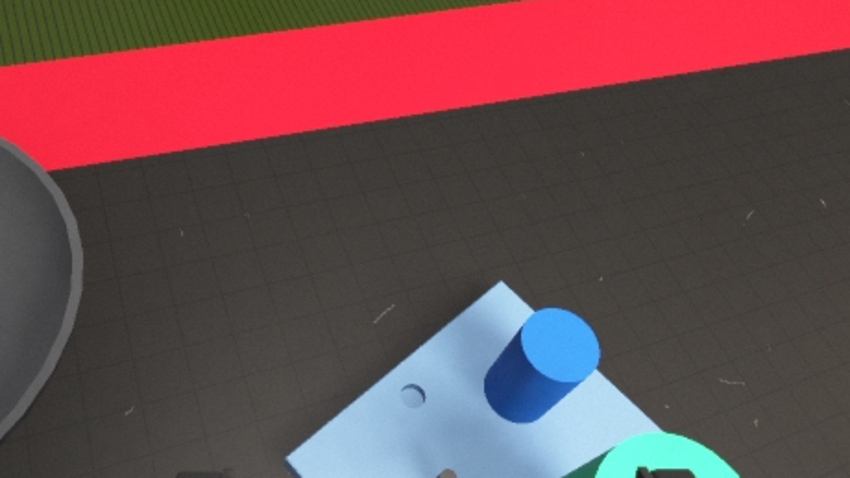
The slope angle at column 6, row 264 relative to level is 39°.
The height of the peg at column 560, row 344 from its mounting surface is 40 millimeters.
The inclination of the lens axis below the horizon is 53°.
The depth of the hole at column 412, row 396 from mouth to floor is 4 millimeters.
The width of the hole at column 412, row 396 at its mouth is 9 millimeters.
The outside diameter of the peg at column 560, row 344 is 25 millimeters.
